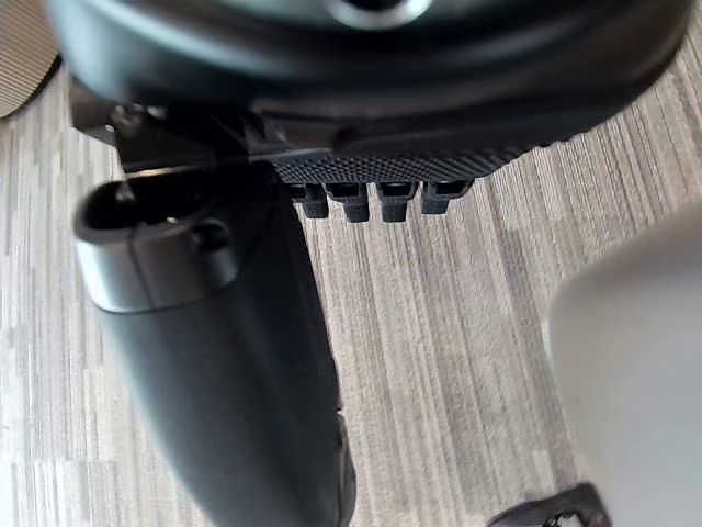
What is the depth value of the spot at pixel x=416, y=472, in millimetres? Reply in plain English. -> The estimated depth of the spot at pixel x=416, y=472 from the camera is 578 mm.
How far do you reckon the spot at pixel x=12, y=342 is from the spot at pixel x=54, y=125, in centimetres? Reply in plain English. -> The spot at pixel x=12, y=342 and the spot at pixel x=54, y=125 sit about 70.3 cm from each other.
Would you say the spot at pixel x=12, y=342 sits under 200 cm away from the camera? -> yes
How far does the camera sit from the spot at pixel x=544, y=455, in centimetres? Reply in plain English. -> In camera coordinates, the spot at pixel x=544, y=455 has a depth of 52.0 cm.
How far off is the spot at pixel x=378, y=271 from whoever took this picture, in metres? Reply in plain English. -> From the lens, the spot at pixel x=378, y=271 is about 0.644 m away.
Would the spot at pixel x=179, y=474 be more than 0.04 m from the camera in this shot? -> yes
